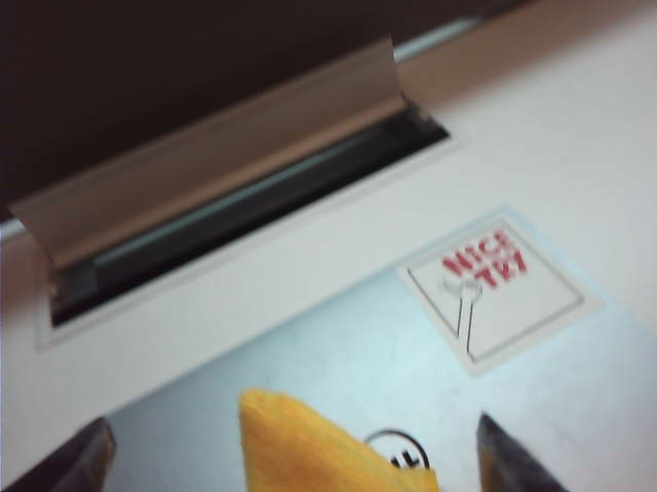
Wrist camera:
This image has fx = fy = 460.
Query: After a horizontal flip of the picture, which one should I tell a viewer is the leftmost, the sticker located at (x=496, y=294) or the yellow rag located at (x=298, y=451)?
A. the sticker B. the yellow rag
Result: A
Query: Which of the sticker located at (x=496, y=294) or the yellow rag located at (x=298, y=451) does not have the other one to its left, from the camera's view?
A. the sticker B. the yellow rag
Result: B
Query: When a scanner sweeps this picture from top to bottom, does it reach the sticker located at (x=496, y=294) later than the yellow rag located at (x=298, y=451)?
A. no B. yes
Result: A
